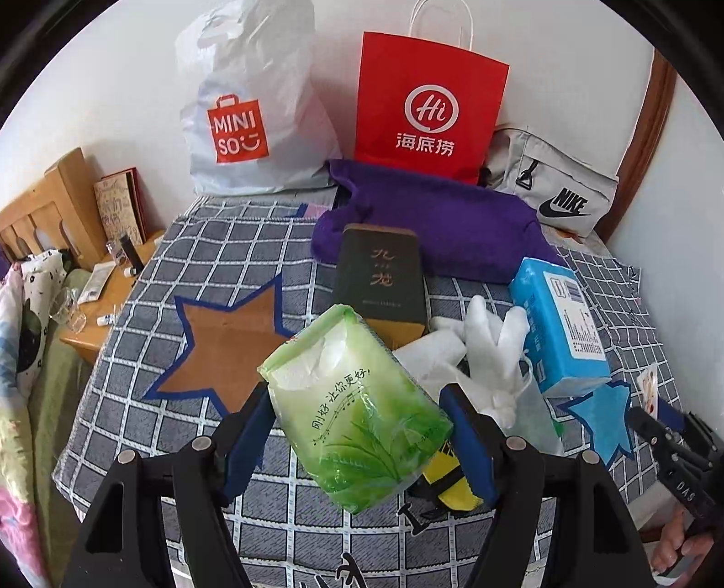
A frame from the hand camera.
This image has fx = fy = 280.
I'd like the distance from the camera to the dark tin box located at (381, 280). 23.7 cm.
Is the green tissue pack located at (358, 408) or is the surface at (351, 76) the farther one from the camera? The surface at (351, 76).
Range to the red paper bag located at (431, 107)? 35.8 cm.
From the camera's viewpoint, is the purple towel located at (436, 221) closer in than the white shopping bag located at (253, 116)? Nope.
